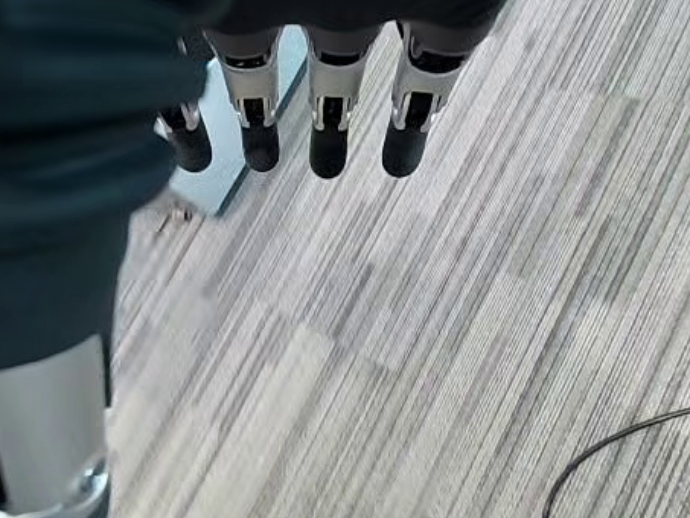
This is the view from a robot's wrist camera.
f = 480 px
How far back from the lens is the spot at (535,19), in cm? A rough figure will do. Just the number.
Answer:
79
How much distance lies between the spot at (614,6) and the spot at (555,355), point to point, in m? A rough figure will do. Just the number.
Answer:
0.51
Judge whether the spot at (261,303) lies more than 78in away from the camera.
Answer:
Nope.
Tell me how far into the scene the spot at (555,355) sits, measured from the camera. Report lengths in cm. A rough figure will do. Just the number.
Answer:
64
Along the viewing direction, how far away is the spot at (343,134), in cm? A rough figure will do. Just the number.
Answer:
19
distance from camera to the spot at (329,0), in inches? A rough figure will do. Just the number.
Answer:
3
